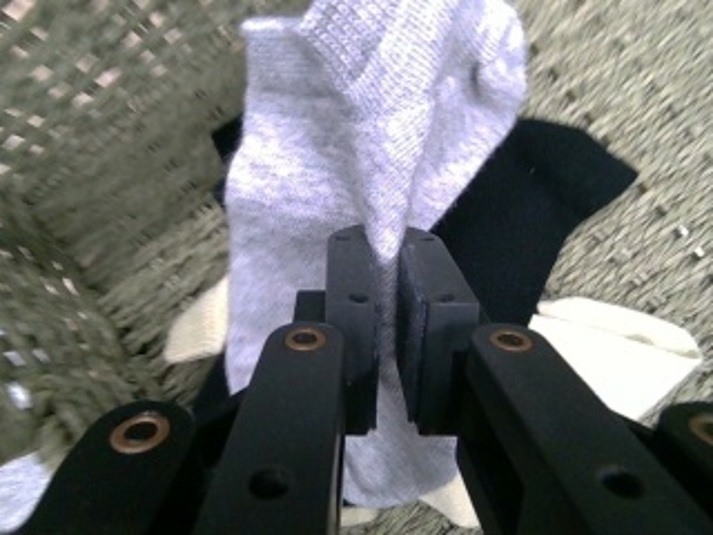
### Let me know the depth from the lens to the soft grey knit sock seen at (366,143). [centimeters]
10.0 cm.

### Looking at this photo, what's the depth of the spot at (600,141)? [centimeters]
17.4 cm.

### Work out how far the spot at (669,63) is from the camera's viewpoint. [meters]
0.174 m.

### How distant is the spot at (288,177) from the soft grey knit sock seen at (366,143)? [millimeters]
22 mm.

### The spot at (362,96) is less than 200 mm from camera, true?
Yes.

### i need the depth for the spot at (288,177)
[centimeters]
11.2 cm.

